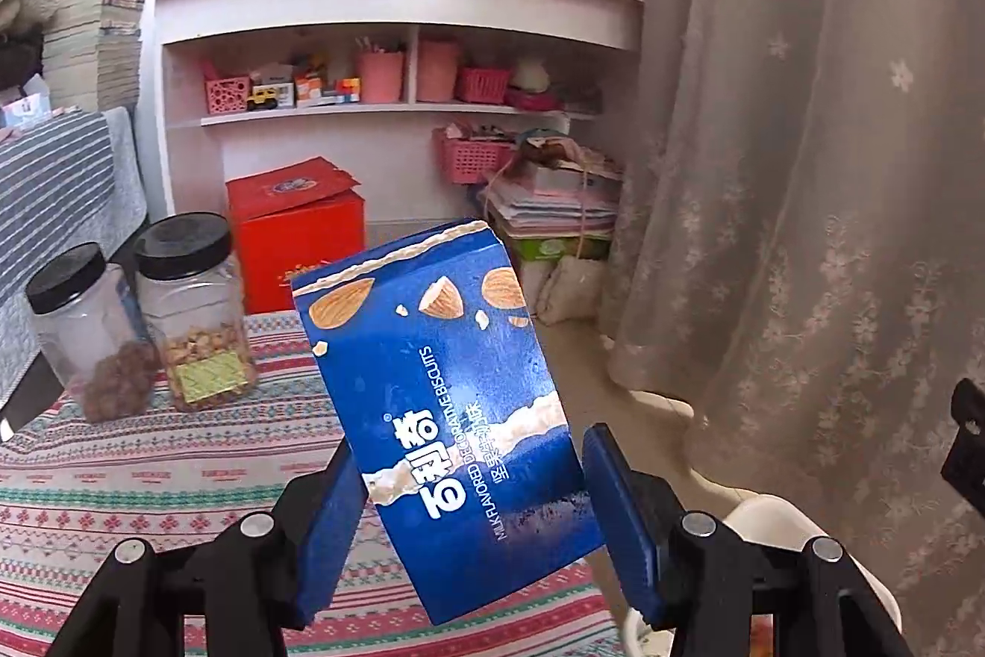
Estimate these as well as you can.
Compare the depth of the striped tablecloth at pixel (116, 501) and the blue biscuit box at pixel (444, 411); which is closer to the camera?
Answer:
The blue biscuit box.
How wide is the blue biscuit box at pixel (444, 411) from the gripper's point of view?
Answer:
53 millimeters.
